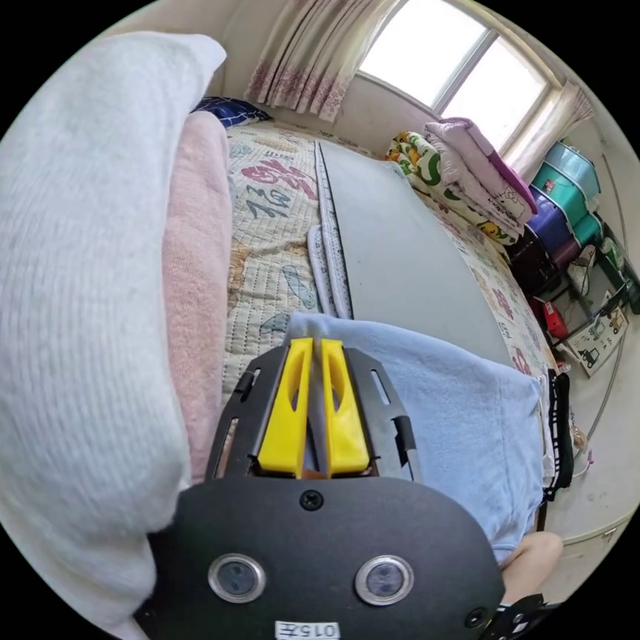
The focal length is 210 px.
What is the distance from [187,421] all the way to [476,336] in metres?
0.480

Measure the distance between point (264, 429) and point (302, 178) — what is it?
0.611 meters

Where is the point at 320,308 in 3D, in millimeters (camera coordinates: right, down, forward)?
(0, -15, 286)

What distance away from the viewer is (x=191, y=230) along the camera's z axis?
101 mm

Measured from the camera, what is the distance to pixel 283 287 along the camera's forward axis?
0.923ft

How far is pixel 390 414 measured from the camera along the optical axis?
0.074 m

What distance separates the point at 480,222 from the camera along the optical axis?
1.033 m

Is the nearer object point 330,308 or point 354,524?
point 354,524

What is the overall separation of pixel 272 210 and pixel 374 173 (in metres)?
0.687

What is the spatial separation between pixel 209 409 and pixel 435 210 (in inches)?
50.04

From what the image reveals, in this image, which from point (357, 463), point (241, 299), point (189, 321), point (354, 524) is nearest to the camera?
point (354, 524)

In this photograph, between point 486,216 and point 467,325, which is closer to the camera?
point 467,325

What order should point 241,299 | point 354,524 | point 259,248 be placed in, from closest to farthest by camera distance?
1. point 354,524
2. point 241,299
3. point 259,248

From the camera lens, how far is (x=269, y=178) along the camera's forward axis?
441mm

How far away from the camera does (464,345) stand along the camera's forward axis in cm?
32.2

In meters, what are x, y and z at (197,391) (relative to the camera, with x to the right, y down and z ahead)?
(-0.059, 0.034, 0.086)

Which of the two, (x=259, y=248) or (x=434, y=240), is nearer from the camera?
(x=259, y=248)

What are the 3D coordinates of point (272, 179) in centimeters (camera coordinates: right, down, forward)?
(-11.3, -34.3, 44.0)

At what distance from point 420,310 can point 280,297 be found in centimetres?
22.9

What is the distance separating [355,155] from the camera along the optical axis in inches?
37.48

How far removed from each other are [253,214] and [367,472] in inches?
16.06

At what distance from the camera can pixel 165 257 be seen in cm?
8.3

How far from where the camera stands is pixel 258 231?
330 mm
